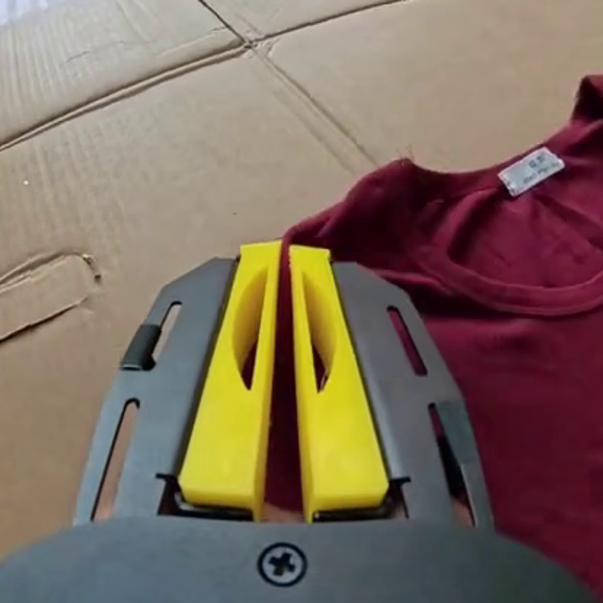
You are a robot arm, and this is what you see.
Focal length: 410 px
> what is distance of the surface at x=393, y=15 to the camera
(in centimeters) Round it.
Approximately 45 centimeters.
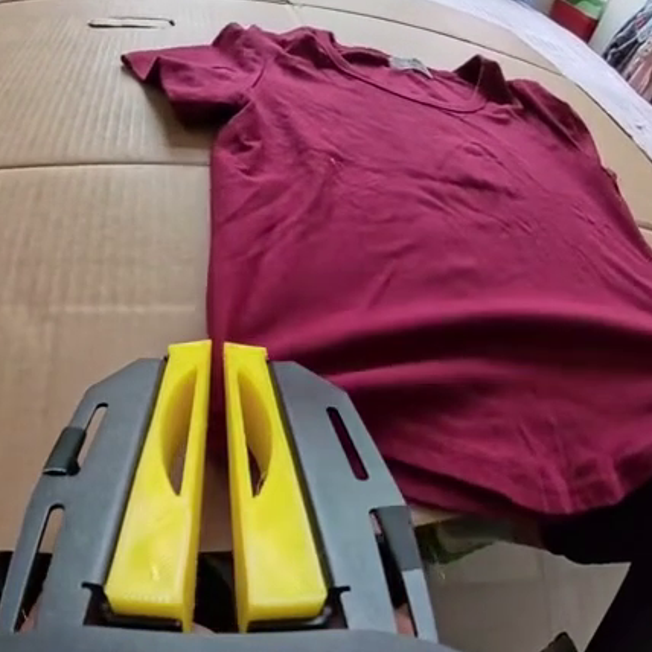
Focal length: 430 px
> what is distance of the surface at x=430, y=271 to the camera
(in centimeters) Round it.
Approximately 36 centimeters.
